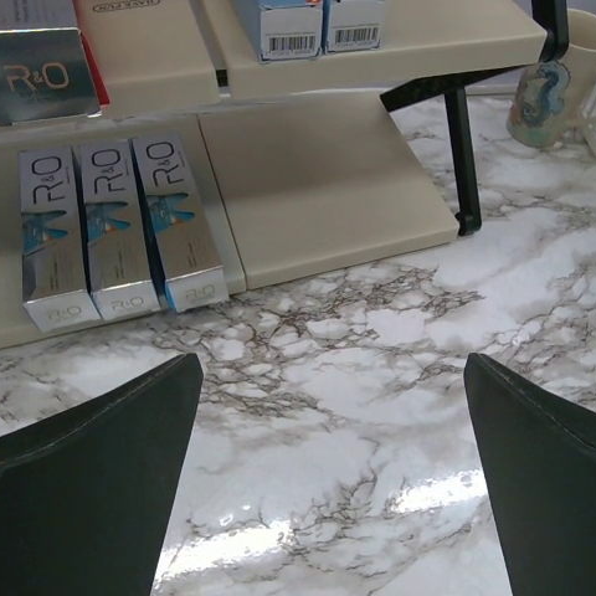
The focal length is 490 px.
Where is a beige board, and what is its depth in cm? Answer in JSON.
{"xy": [327, 191], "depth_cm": 52.6}
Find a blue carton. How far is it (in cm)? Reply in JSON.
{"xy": [283, 30], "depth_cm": 27.5}
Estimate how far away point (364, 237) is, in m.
0.495
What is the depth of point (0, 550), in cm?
6.7
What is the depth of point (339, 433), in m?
0.411
